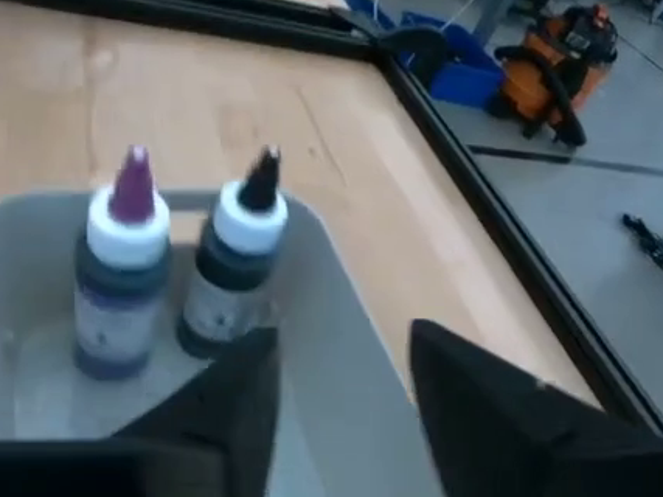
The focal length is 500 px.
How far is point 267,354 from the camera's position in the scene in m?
0.086

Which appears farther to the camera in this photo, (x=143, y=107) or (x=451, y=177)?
(x=451, y=177)

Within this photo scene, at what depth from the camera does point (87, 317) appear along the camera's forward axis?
0.190 m

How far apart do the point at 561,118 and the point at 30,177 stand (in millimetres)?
2771

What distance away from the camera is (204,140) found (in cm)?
36.6

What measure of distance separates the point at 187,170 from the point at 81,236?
16.9 centimetres

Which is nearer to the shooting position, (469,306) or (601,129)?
(469,306)

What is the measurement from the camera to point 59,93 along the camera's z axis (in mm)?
343

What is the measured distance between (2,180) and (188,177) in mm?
110

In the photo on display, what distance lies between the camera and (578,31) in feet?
8.036

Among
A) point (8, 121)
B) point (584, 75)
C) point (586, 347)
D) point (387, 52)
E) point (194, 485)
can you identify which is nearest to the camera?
point (194, 485)

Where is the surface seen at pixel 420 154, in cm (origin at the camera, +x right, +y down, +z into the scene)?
(7.9, -8.5, 46.5)

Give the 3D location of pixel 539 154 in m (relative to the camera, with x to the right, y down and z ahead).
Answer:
(1.018, -0.462, 2.546)

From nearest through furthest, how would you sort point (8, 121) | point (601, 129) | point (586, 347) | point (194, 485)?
point (194, 485) < point (8, 121) < point (586, 347) < point (601, 129)

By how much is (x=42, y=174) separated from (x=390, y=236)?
233 mm

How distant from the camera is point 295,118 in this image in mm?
429

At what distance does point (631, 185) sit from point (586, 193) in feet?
1.389

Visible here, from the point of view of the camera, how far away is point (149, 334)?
0.211 meters

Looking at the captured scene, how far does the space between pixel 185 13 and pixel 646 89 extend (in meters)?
4.456

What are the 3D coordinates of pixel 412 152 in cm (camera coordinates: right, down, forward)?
(7.2, -8.6, 46.2)

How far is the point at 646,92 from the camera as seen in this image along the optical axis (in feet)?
12.868

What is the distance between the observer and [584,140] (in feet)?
8.968

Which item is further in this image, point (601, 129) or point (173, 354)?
point (601, 129)
